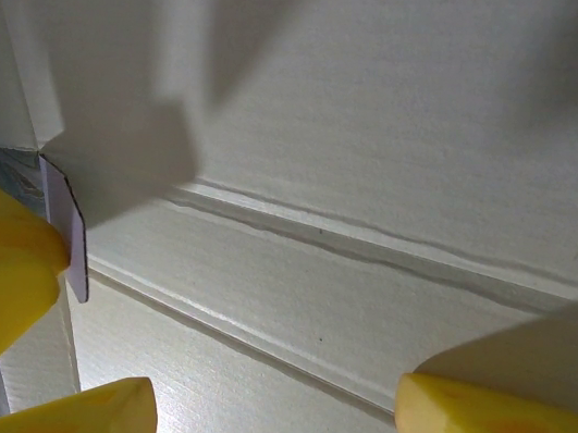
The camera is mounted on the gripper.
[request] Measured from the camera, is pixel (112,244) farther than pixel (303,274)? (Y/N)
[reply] Y
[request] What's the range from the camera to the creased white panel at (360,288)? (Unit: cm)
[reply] 9.4 centimeters
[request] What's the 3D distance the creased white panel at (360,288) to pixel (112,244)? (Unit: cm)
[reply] 8.8 centimeters
